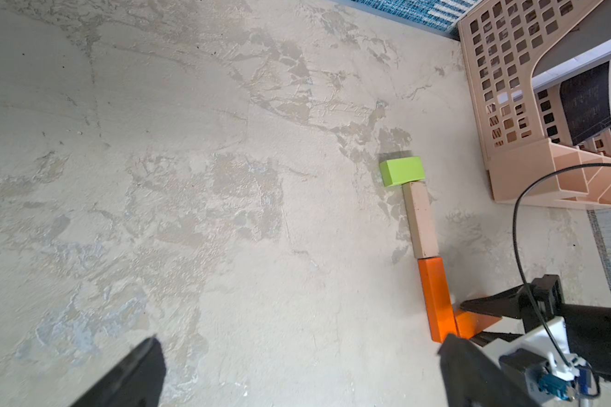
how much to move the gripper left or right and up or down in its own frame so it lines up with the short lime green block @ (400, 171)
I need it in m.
Right: 0.106 metres, down: 0.079 metres.

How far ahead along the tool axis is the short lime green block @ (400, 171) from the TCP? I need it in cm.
28.8 centimetres.

